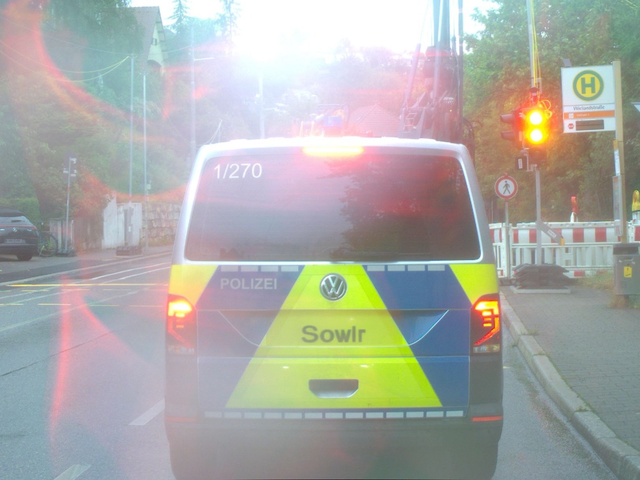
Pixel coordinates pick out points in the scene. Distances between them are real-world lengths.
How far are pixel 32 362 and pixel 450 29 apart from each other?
45.9 metres

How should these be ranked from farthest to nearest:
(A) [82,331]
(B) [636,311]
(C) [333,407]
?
(B) [636,311]
(A) [82,331]
(C) [333,407]

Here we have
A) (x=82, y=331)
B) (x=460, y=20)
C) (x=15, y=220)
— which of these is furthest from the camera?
(x=460, y=20)

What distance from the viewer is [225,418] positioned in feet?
23.0

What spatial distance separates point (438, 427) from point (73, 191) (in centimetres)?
3655

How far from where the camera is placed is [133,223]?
49.1 meters

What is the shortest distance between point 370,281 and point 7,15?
4783cm

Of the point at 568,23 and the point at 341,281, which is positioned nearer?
the point at 341,281

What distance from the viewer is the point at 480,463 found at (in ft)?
23.0

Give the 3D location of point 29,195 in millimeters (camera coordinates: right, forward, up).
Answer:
(-9014, 42658, 1372)

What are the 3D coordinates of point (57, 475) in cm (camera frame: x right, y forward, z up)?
(-155, 812, -138)

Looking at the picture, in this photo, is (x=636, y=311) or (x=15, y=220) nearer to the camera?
(x=636, y=311)

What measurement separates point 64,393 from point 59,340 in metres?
4.47

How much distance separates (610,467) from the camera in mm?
8371

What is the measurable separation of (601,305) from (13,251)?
2123cm

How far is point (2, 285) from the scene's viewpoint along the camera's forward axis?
1049 inches

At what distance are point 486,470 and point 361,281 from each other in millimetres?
1247

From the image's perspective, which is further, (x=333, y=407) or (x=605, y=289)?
(x=605, y=289)

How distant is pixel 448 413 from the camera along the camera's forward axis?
7.00 m

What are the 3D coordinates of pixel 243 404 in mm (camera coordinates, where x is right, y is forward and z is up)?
(-391, 7028, -835)

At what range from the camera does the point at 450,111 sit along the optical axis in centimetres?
5664

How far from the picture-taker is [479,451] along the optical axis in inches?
273

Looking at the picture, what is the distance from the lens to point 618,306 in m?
19.2
